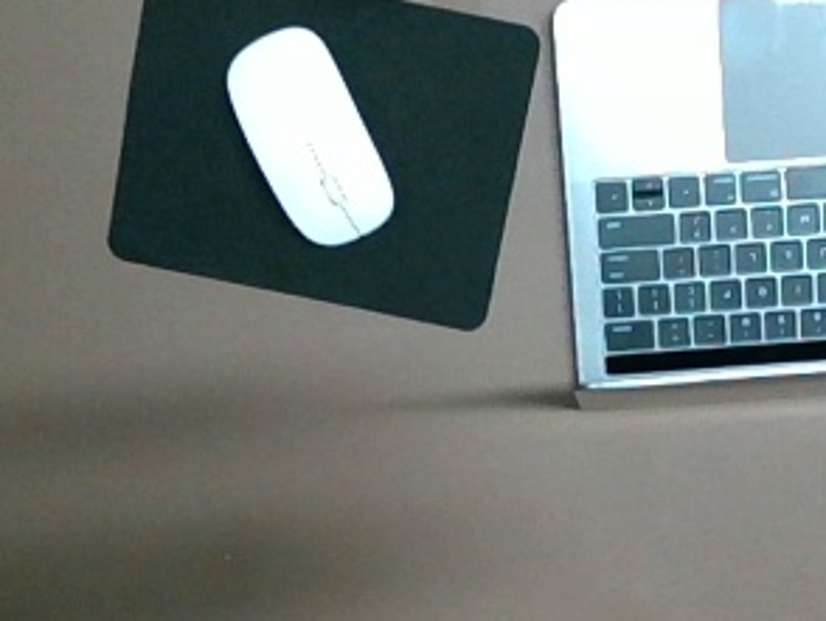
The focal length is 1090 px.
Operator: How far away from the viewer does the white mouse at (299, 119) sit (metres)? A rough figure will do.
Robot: About 0.55 metres
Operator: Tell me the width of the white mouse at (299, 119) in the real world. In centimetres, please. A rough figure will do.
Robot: About 6 centimetres
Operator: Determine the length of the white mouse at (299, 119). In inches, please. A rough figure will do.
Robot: About 4 inches
